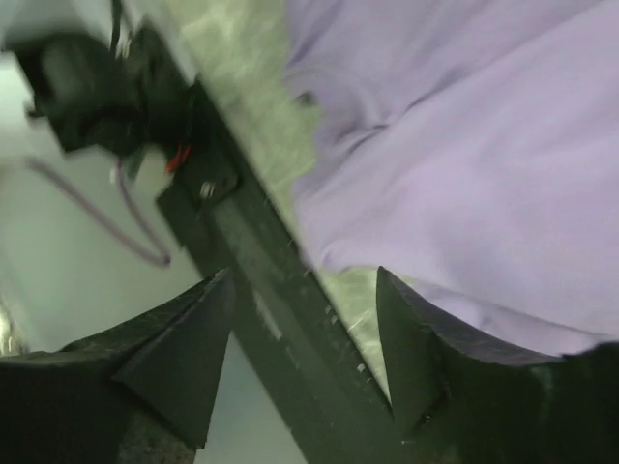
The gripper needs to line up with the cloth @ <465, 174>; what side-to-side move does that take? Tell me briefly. 12.0 cm to the right, more or less.
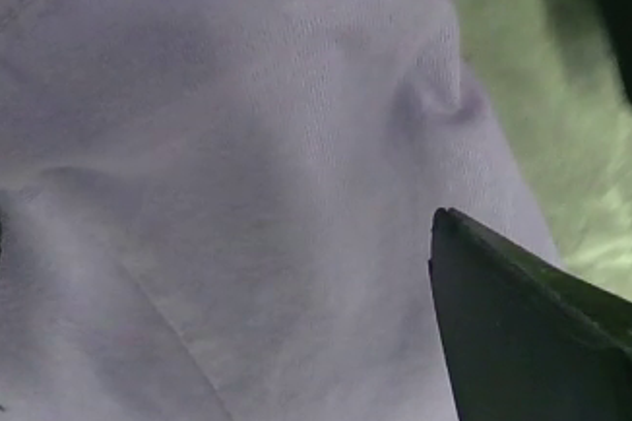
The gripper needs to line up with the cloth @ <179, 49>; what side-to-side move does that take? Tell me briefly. 0.5 cm to the left, more or less.
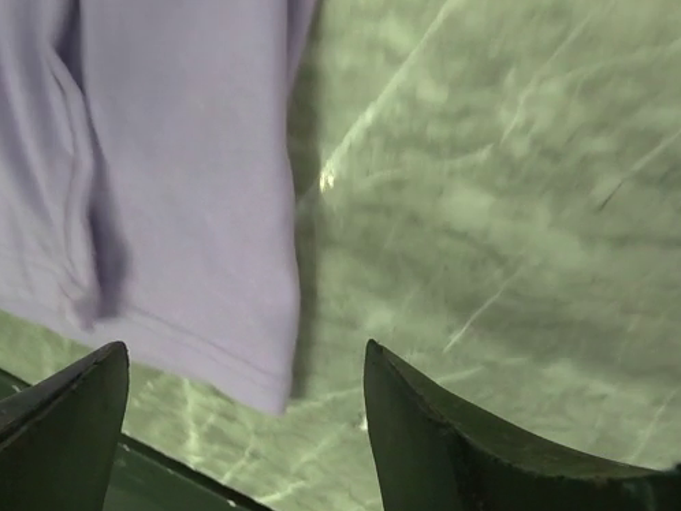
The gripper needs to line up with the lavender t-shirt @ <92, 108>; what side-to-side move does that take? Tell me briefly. 6.7 cm to the left, more or less.
